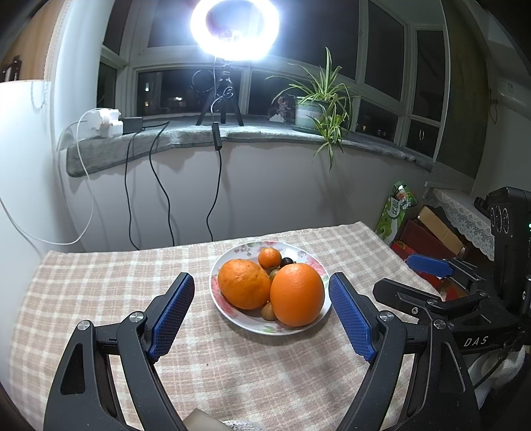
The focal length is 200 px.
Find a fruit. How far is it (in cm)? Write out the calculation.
Position in the image: (269, 258)
Edge pixels: (258, 259), (281, 256)
Size in pixels = √((281 − 258)² + (259 − 256)²) = 23 px
Actual size ≈ 3.7 cm
Distance = focal length × actual size ÷ size in pixels = 200 × 3.7 ÷ 23 = 32.2 cm
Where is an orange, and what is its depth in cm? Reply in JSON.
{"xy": [297, 287], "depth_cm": 21.1}
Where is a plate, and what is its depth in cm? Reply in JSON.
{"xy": [249, 321], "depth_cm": 23.4}
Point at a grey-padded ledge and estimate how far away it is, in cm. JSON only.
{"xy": [100, 154], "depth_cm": 36.2}
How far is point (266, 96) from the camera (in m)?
1.100
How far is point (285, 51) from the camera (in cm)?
97.6
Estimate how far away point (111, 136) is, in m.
0.361
